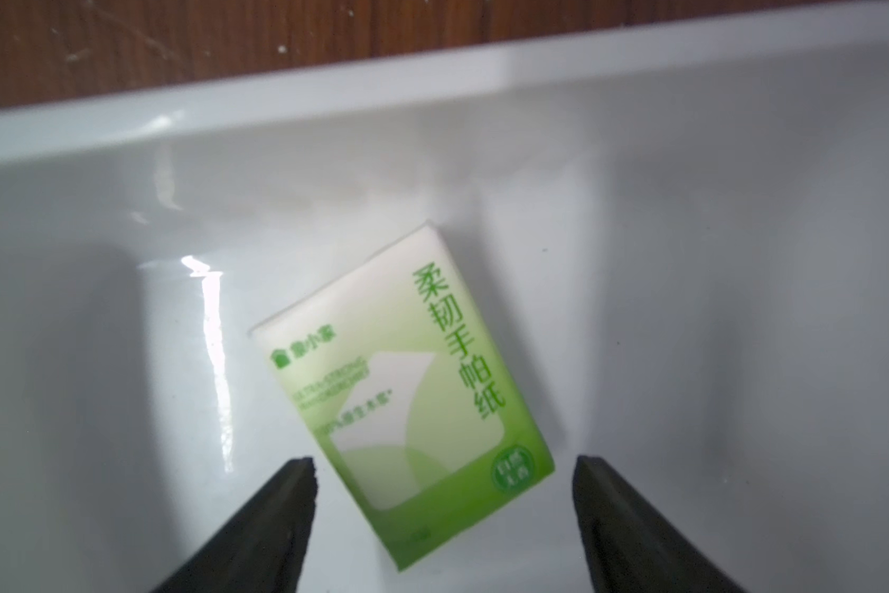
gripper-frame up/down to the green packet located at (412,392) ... 27 millimeters up
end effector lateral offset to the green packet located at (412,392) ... 7 millimeters to the left
